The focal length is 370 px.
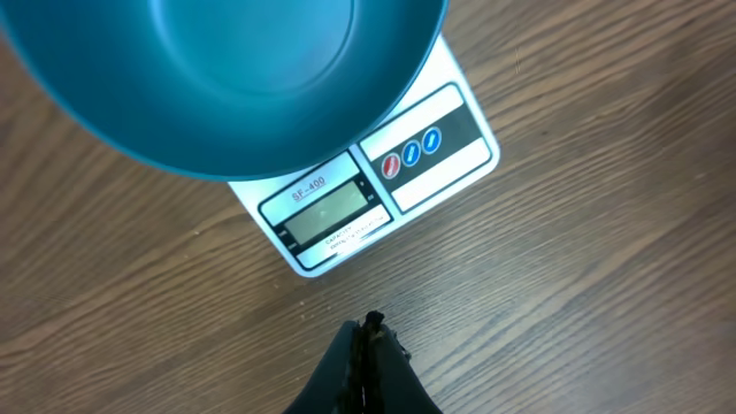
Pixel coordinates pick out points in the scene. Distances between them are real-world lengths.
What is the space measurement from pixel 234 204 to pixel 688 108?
30.5cm

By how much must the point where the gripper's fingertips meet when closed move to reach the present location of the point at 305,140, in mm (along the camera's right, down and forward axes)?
(-28, -64, 72)

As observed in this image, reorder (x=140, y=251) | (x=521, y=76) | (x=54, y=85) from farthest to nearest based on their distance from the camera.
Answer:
(x=140, y=251), (x=521, y=76), (x=54, y=85)

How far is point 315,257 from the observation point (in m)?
0.242

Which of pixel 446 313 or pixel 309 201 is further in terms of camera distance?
pixel 446 313

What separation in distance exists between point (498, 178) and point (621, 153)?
0.083 m

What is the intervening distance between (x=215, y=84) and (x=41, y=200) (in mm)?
159

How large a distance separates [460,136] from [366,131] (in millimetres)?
102

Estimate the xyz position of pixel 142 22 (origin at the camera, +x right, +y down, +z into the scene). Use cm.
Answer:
(-11.1, -9.1, 18.1)

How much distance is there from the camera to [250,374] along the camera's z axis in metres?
0.278

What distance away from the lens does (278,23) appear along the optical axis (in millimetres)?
194

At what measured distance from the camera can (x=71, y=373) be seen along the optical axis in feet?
0.905

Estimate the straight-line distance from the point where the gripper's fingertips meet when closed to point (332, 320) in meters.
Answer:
0.182

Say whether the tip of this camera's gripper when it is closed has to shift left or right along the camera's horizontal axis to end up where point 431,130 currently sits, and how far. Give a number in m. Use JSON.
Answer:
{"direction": "right", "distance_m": 0.038}

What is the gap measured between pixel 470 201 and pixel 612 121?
10.5 cm

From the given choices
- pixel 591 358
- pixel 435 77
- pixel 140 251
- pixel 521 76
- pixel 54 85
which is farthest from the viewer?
pixel 591 358

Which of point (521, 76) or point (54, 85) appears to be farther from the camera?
point (521, 76)

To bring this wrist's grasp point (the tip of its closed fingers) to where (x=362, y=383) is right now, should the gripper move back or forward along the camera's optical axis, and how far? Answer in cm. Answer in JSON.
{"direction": "back", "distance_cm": 1.9}

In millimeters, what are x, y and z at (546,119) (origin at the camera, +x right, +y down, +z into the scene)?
(115, -58, 241)

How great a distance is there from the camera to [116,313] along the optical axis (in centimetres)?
26.6

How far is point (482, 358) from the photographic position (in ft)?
0.911

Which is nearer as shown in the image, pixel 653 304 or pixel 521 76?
pixel 521 76

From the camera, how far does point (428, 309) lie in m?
0.269

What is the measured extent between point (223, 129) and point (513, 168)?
7.08 inches

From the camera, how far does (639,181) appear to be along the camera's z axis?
251 mm

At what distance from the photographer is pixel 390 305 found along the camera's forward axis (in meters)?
0.267

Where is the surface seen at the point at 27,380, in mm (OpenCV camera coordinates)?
(-255, 128, 276)
